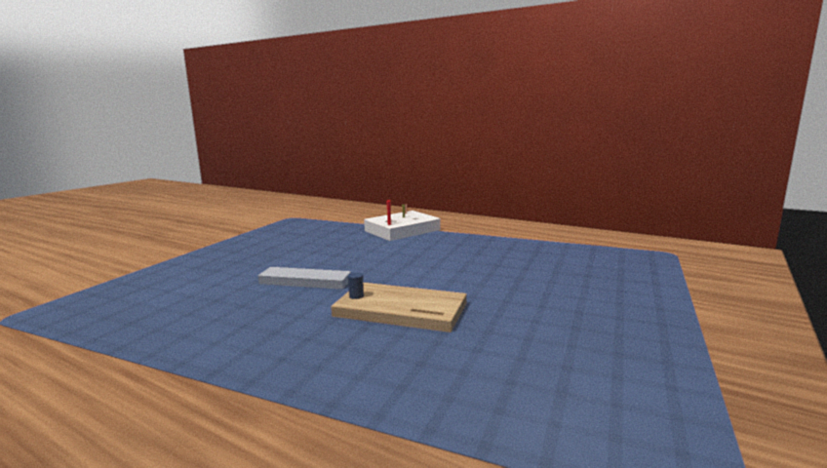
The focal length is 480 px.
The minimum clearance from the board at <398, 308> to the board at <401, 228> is 6.8 inches.
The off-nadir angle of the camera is 75 deg.
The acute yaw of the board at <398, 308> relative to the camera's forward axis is 71 deg.
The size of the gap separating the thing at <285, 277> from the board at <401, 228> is 5.7 inches.
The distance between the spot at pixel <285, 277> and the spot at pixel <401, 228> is 7.8 inches.
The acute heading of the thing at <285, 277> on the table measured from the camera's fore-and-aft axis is 78 deg.
